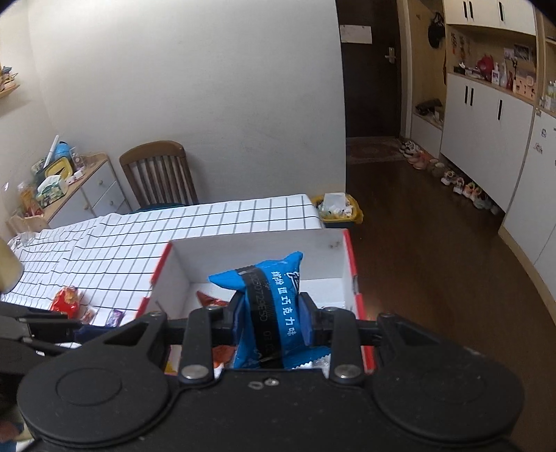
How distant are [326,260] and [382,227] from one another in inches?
52.13

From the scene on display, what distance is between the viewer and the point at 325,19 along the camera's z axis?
79.1cm

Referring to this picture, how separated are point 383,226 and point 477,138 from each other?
1046mm

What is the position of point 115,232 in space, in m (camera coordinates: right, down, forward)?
(-0.426, -0.013, 0.611)

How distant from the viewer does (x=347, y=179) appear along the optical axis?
6.736ft

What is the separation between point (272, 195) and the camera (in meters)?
1.373

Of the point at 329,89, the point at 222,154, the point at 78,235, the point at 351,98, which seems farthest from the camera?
the point at 351,98

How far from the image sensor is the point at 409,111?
2256mm

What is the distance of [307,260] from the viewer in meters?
0.389

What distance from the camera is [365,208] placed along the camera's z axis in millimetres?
1734

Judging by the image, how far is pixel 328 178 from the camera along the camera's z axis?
1314mm

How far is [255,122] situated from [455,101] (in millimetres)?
1671

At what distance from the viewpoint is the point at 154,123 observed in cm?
108.0

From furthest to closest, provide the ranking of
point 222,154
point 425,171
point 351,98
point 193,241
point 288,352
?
point 351,98, point 425,171, point 222,154, point 193,241, point 288,352

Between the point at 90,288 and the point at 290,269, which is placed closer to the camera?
the point at 290,269

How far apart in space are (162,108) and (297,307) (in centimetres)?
123.3

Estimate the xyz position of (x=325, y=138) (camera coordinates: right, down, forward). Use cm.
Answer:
(25.4, -47.3, 116.9)

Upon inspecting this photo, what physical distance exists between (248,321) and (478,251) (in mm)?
1730

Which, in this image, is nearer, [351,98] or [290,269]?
[290,269]

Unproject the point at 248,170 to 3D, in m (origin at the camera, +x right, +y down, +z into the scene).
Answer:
(-0.123, -0.335, 1.273)

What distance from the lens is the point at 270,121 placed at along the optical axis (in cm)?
111.2

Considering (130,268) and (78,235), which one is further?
(78,235)

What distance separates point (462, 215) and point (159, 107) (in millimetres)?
2048
